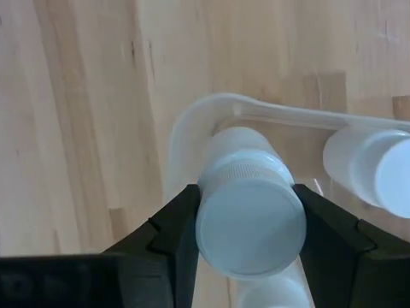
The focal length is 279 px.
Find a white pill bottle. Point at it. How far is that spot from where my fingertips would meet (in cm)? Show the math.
Where the fingertips would meet: at (252, 199), depth ≈ 10.9 cm
White pill bottle: at (239, 171), depth ≈ 8.8 cm
Ahead = object depth − fingertip depth = 8.8 − 10.9 = -2.1 cm
Right of the fingertips ≈ -0.6 cm
Down from the fingertips ≈ -1.2 cm
Distance = √(ahead² + right² + down²) = √((-2.1)² + (-0.6)² + (-1.2)²) = 2.5 cm
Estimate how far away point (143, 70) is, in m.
0.189
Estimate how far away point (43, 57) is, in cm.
19.1
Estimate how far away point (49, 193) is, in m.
0.211
